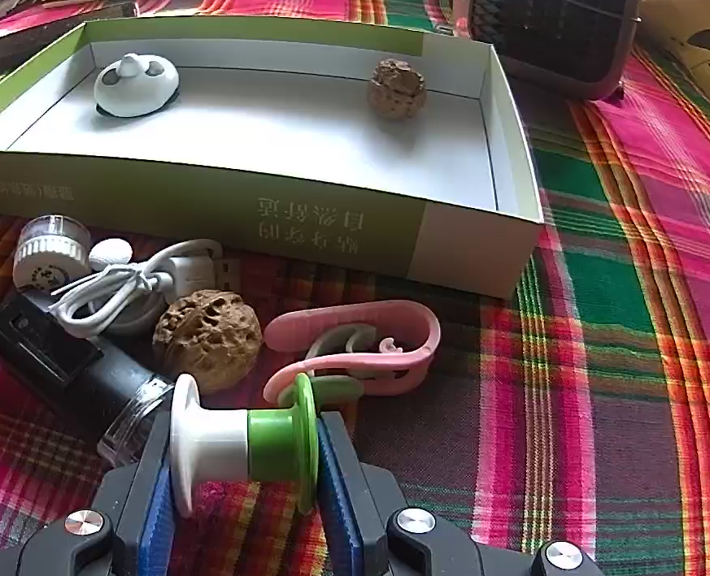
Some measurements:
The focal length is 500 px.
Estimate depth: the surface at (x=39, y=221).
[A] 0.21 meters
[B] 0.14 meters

B

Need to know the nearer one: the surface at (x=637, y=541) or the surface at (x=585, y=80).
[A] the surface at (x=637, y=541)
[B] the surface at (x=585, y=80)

A

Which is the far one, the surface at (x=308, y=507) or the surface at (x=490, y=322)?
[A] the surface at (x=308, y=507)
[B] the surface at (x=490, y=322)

B

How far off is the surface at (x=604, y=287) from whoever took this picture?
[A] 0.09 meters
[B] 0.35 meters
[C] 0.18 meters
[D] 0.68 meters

C

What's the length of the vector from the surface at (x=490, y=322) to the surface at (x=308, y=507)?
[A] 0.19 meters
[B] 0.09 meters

B

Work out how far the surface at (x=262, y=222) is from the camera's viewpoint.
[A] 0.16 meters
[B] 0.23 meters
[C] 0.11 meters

A

